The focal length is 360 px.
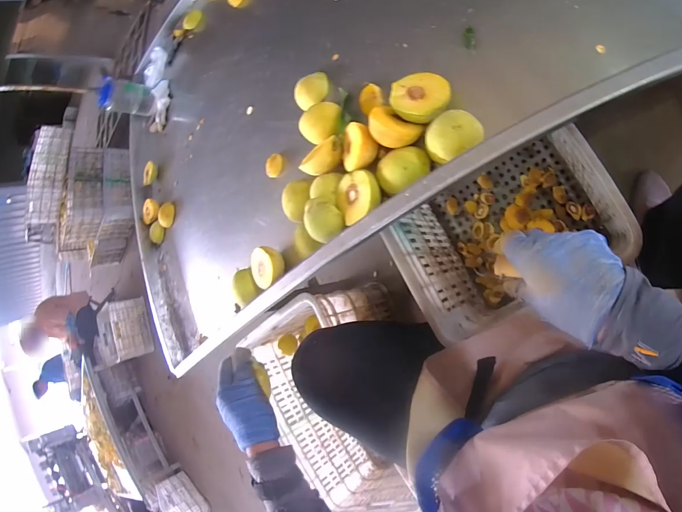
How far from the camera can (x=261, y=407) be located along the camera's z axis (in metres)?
0.41

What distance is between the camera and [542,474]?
152 mm

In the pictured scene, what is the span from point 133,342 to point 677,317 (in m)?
2.46

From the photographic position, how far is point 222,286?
0.70m

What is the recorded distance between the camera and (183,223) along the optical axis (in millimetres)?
805

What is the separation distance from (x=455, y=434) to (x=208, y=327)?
0.59m

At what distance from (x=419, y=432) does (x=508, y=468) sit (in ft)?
0.71

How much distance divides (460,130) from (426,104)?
53mm

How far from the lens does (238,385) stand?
41.5 centimetres

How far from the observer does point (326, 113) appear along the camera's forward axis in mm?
482

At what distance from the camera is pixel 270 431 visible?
0.40 metres

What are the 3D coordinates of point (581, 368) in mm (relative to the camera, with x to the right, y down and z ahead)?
(271, 127, 322)

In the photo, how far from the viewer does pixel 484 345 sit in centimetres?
45.1

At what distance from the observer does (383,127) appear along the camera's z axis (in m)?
0.39

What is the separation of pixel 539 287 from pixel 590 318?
1.99 inches

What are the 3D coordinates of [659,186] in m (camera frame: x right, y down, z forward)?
(0.592, -0.161, 0.467)

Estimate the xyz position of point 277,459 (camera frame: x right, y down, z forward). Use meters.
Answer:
(-0.094, 0.247, 0.390)
